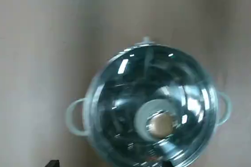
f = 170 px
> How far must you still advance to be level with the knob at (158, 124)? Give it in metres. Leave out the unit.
0.091
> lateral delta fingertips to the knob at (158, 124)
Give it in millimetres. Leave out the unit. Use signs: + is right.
60
